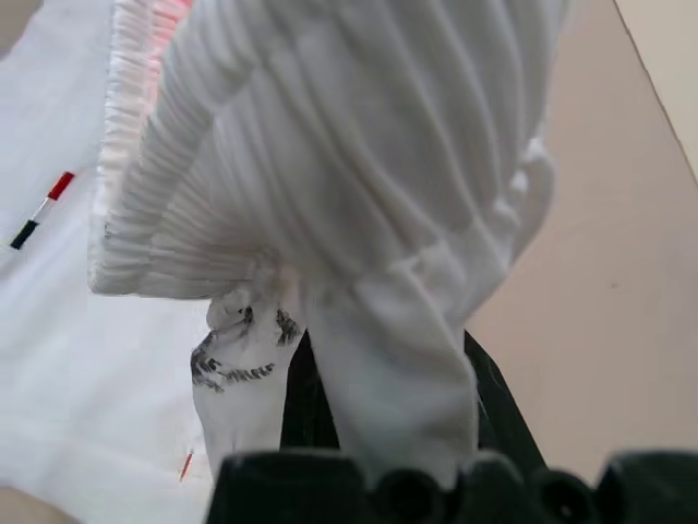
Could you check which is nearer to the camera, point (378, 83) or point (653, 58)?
point (378, 83)
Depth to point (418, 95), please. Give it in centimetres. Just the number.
7.5
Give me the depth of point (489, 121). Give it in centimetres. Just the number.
8.2
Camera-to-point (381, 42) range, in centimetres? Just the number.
7.1
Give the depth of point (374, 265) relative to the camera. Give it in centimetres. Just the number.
8.6
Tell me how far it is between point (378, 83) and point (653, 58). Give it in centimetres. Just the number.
27.4
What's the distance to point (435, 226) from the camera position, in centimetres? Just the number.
8.8
